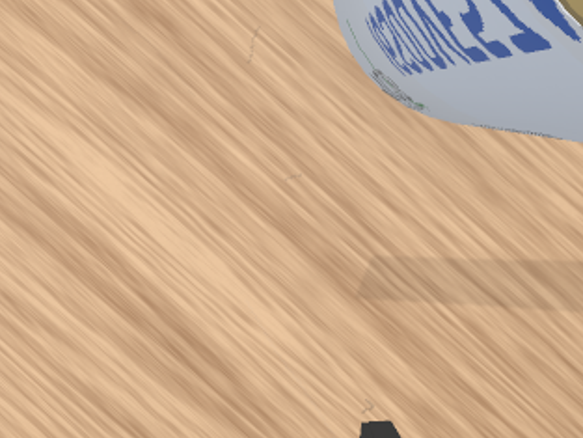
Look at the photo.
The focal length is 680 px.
The range from the camera to the spot at x=306, y=45 is 6.3 in.
As the crow flies, the spot at x=235, y=282 to the spot at x=116, y=204 is 1.4 in.
From the spot at x=475, y=394 to the spot at x=431, y=284 it is 1.1 in.
The depth of the spot at x=431, y=284 is 6.7 in.
Relative to the camera, the spot at x=116, y=204 sits at a depth of 6.5 in.
